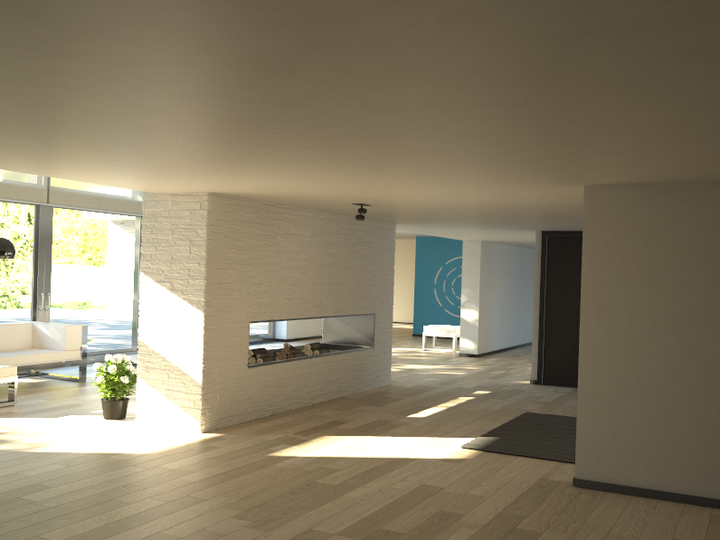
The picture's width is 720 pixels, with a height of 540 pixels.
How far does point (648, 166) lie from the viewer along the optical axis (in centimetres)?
435

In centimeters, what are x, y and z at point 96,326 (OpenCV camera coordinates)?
(-362, 78, 1089)

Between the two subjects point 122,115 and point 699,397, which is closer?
point 122,115

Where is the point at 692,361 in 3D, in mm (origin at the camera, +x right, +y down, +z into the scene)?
(2014, 554, 4940)

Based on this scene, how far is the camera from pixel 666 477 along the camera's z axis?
4.99 m

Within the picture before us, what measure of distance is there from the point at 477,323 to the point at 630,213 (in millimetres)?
8428

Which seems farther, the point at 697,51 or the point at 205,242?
the point at 205,242

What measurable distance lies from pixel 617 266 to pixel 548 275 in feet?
16.9

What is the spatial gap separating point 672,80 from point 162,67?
1.57 metres

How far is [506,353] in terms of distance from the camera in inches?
569

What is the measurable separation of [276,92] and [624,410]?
3.38m

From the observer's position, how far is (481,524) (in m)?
4.36

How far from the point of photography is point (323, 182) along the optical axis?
18.1 feet

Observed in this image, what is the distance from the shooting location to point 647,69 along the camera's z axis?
2370 mm

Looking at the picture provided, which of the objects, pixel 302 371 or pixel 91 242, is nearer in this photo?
pixel 302 371

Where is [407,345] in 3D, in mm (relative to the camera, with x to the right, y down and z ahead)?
(907, 1441, 15422)

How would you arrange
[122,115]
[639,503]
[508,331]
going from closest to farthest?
[122,115], [639,503], [508,331]

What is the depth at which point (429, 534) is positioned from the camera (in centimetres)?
415

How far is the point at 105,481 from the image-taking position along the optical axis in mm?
4891

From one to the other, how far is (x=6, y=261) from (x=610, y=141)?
26.3 ft

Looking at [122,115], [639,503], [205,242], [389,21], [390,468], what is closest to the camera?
[389,21]

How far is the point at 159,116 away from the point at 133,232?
858 centimetres

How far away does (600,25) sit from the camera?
1.98 meters
